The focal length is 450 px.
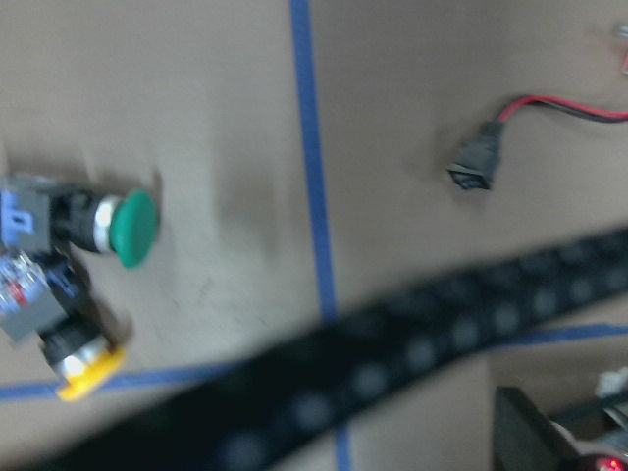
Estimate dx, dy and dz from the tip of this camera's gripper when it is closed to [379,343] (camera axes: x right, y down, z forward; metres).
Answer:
(0.026, 0.008, 0.119)

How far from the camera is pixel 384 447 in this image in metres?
0.295

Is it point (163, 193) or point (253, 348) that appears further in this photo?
point (253, 348)

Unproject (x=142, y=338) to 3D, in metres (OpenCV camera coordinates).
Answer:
(-0.102, 0.059, 0.268)

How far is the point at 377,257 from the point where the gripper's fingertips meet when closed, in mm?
118

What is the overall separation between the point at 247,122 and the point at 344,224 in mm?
78

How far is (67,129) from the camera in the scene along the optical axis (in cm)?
23.8

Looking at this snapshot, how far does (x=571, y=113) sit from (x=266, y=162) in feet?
0.568

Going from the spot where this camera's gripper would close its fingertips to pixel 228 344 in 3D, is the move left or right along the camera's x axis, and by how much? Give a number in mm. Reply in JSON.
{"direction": "left", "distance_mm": 65}

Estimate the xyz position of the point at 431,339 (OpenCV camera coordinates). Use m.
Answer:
(0.071, 0.063, 0.281)

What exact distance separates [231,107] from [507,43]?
15.2cm

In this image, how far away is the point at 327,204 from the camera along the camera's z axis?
0.257 meters

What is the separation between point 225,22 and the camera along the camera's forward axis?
0.760 feet

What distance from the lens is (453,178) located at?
245 millimetres

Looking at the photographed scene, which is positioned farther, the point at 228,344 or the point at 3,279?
the point at 228,344

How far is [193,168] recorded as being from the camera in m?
0.248

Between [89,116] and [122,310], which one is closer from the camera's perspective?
[89,116]

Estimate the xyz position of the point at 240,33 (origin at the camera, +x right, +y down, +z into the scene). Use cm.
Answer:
(-3.9, -10.4, 23.3)

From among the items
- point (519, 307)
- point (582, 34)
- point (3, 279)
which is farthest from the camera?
point (519, 307)

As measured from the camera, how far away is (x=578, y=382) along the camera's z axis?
11.57 inches

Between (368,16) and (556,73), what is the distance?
10.9 centimetres

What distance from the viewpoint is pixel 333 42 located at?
23.8 cm

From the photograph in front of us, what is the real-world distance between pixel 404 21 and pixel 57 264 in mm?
223

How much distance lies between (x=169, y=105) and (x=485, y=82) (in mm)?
170

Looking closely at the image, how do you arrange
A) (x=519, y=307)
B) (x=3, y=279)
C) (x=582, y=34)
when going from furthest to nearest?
1. (x=519, y=307)
2. (x=582, y=34)
3. (x=3, y=279)

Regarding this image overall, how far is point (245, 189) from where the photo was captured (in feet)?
0.827

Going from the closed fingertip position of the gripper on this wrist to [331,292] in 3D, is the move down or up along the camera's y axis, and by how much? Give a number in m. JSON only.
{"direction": "up", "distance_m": 0.024}
